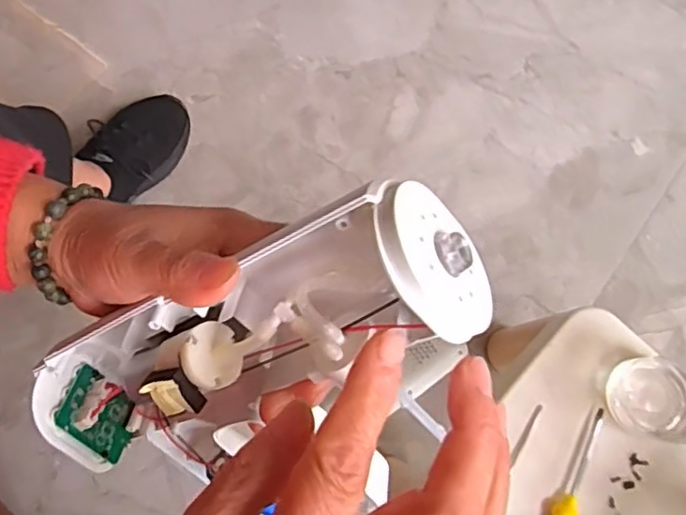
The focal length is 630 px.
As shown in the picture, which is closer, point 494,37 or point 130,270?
point 130,270

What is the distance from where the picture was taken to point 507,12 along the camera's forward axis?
0.91 metres

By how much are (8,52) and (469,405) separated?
0.88 m

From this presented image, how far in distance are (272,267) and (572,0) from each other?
84.6 cm

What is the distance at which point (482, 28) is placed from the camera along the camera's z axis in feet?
2.94

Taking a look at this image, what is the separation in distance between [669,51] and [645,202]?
241 mm

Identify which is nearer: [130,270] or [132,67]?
[130,270]

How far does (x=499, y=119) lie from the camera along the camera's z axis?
864 mm

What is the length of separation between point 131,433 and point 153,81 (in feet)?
2.10

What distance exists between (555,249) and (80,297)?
676 mm

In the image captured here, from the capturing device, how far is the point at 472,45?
888 mm

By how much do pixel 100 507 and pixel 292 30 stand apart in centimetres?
65.4

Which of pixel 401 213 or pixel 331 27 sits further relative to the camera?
pixel 331 27

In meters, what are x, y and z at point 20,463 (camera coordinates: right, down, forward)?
(-0.378, 0.240, 0.720)

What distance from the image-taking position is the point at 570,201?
33.40 inches

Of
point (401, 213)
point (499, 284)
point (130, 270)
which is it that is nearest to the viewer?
point (401, 213)

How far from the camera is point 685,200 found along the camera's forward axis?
0.86m

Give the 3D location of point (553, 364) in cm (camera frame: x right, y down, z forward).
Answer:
(17.9, 9.0, 55.9)

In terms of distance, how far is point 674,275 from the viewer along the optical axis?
32.59 inches

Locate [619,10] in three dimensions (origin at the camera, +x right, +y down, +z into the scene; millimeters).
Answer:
(400, -360, 926)

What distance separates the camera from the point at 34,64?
2.736ft

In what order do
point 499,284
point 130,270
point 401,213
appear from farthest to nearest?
point 499,284
point 130,270
point 401,213

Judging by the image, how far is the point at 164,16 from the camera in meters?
0.85
